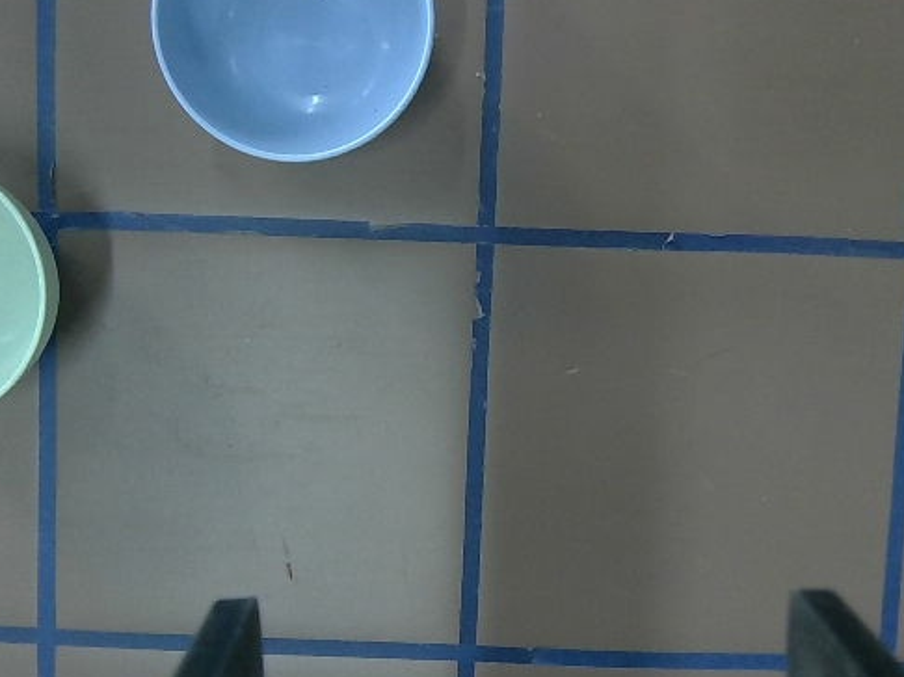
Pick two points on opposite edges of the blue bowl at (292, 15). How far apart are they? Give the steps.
True size ≈ 13.5 cm
Edges: (151, 18), (434, 18)
Size in pixels = 434 - 151 = 283 px
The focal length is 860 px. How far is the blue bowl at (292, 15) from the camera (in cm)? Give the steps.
Depth = focal length · true size / size in pixels = 860 · 13.5 / 283 = 41.0 cm
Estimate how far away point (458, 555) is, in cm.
49.0
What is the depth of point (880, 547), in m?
0.488
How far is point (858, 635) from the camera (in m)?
0.126
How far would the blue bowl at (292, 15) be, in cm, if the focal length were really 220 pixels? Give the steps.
Depth = focal length · true size / size in pixels = 220 · 13.5 / 283 = 10.5 cm
